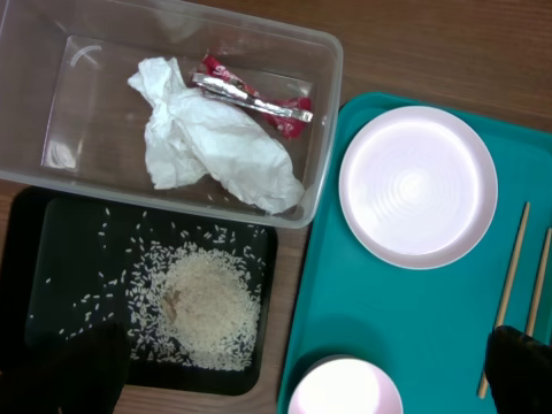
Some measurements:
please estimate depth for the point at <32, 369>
0.070m.

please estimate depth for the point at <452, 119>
0.412m.

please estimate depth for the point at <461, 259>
0.429m.

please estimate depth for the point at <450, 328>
0.426m.

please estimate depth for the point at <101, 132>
0.438m.

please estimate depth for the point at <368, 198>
0.430m.

